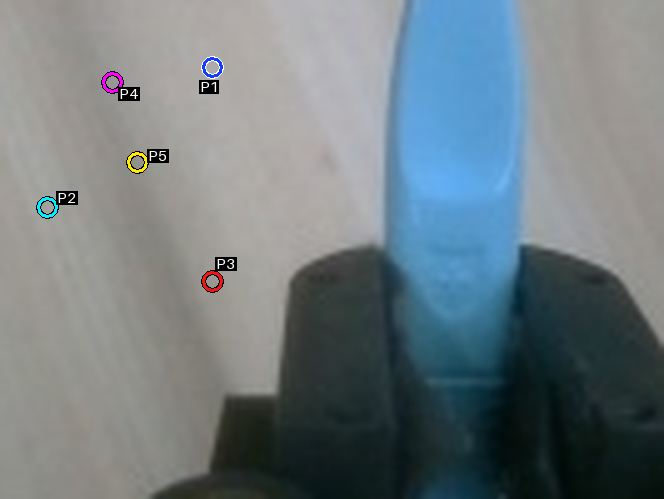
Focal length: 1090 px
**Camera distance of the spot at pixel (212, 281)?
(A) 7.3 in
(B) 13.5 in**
(A) 7.3 in

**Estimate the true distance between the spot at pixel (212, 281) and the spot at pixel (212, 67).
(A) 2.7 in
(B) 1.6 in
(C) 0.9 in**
(B) 1.6 in

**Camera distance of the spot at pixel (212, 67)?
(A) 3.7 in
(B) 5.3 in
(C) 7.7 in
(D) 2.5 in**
(C) 7.7 in

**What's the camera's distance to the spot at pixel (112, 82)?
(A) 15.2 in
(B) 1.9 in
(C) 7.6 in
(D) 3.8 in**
(C) 7.6 in

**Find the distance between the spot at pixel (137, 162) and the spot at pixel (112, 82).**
0.6 in

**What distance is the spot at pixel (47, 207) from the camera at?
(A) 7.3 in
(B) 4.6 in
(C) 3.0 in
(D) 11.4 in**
(A) 7.3 in

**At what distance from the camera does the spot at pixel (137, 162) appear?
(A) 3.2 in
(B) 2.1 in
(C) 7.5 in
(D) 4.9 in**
(C) 7.5 in

